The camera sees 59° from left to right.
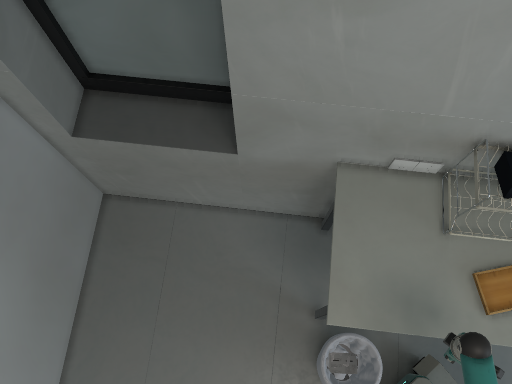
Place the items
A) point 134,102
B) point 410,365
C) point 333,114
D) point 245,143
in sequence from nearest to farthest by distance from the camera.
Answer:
1. point 333,114
2. point 245,143
3. point 134,102
4. point 410,365

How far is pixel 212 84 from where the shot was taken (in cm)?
170.3

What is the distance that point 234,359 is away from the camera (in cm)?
220.4

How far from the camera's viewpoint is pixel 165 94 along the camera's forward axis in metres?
1.767

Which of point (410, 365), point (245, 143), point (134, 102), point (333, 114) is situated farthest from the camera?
point (410, 365)

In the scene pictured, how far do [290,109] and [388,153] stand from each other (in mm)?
427

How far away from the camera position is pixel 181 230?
2.404 metres

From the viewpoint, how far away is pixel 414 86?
1.146 metres

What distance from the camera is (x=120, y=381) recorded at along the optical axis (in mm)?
2176

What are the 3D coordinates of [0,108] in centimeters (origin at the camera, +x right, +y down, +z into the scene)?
(-84.5, -27.6, 149.1)

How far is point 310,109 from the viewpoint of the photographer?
4.332ft

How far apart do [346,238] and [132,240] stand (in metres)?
1.270

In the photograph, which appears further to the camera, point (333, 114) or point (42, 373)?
point (42, 373)

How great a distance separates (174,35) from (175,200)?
45.00 inches

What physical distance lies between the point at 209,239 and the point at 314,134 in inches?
43.51

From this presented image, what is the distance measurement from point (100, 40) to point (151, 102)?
0.328 metres

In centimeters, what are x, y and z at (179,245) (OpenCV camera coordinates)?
(-40.4, 28.2, 237.9)

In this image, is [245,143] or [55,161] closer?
[245,143]

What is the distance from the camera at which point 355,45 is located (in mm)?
1019

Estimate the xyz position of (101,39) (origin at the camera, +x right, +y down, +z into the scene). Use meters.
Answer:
(-0.518, -0.511, 1.512)

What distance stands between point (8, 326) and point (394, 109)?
1559mm

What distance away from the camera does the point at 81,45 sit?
155.9cm

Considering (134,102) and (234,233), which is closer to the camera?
(134,102)
